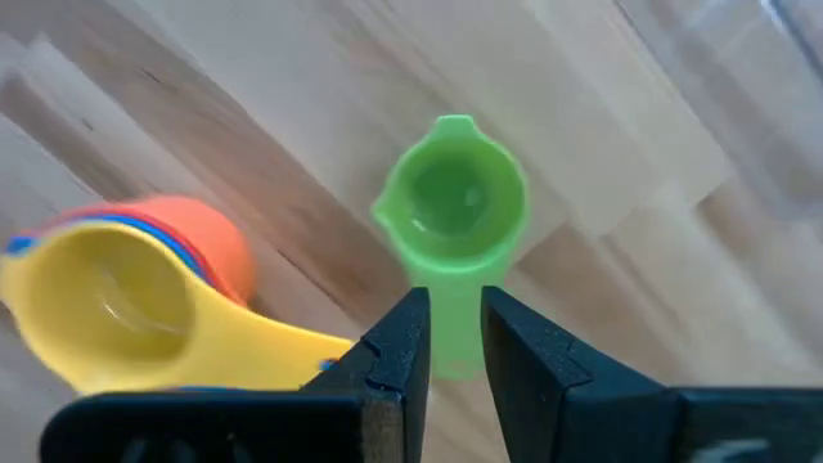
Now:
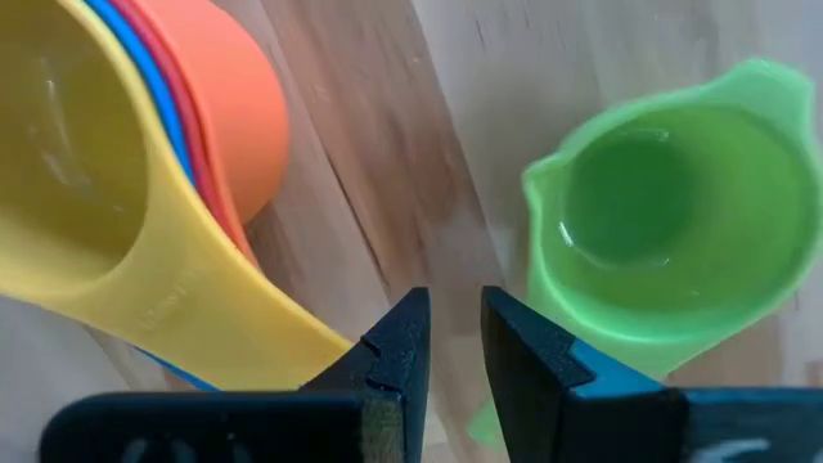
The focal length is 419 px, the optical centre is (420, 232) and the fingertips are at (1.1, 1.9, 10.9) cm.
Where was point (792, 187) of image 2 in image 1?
[498, 158]
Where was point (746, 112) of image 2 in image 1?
[455, 137]
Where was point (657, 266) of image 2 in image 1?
[479, 224]
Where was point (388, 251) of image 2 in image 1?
[341, 292]
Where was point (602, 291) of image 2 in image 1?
[454, 250]
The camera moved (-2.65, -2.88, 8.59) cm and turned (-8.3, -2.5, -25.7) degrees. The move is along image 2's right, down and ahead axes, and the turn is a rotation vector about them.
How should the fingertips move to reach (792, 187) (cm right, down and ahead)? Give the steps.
Same point in image 1: (498, 158)
Lens distortion: small
With the camera's turn undone = (498, 158) rotated by (8.3, 2.5, 25.7) degrees = (558, 142)
Shift in x = 558 − 792 = -234 px
Pixels from centre = 558 − 420 = 138 px
Depth = (focal length × move right − pixels from centre × move ahead) / shift = (419 × (-2.65) − 138 × 8.59) / (-234) = (-1110.35 − 1185.42) / (-234) = -2295.77 / (-234) = 9.8 cm
Right of the camera ≈ 8.9 cm
Down from the camera ≈ -1.1 cm
Offset = (right, down, depth) − fingertips = (8.9, -1.1, 9.8) − (1.1, 1.9, 10.9) = (7.8, -3.0, -1.1) cm
Would the fingertips close on that exact spot? no
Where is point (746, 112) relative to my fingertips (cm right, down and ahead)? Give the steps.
Same point in image 1: (455, 137)
Lens distortion: small
With the camera's turn undone = (455, 137) rotated by (8.3, 2.5, 25.7) degrees = (528, 102)
Shift in x = 528 − 746 = -218 px
Pixels from centre = 528 − 420 = 108 px
Depth = (focal length × move right − pixels from centre × move ahead) / shift = (419 × (-2.65) − 108 × 8.59) / (-218) = (-1110.35 − 927.72) / (-218) = -2038.07 / (-218) = 9.3 cm
Right of the camera = (x − centre x) × depth / focal length = (746 − 420) × 9.3 / 419 = 7.2 cm
Down from the camera = (y − centre y) × depth / focal length = (112 − 232) × 9.3 / 419 = -2.7 cm
Offset = (right, down, depth) − fingertips = (7.2, -2.7, 9.3) − (1.1, 1.9, 10.9) = (6.1, -4.6, -1.6) cm
Would the fingertips close on that exact spot? no
